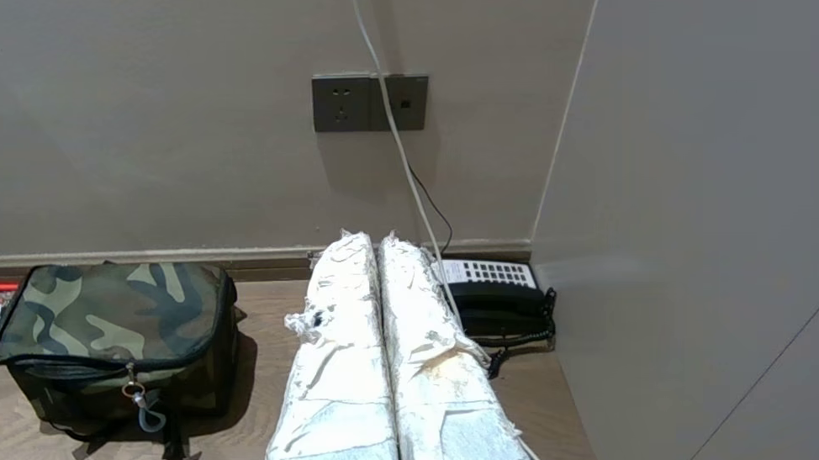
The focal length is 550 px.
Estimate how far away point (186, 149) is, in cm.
88.7
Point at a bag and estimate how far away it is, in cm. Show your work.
Location: (112, 318)
Opposite edges: (2, 312), (237, 377)
Apparent size = √((237 - 2)² + (377 - 312)²) = 244 px
True size ≈ 35.7 cm
Depth = focal length × true size / apparent size = 550 × 35.7 / 244 = 80.5 cm
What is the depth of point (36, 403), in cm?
82.0
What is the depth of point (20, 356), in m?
0.742
